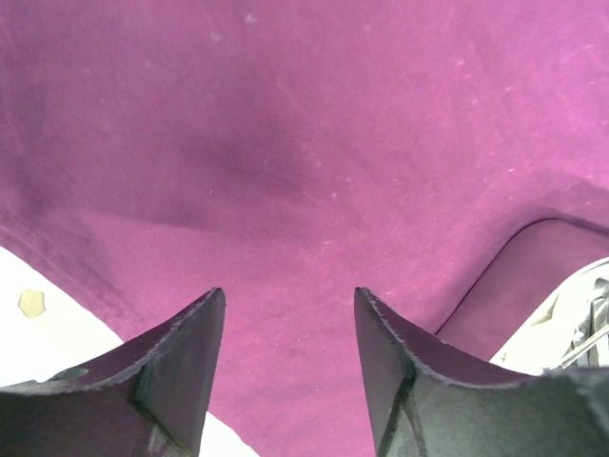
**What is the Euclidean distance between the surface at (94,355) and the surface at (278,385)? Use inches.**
4.5 inches

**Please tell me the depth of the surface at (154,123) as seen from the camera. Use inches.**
5.7 inches

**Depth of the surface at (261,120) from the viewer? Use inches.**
6.0 inches

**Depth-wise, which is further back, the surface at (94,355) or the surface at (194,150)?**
the surface at (94,355)

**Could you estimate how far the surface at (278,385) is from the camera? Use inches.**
9.9 inches

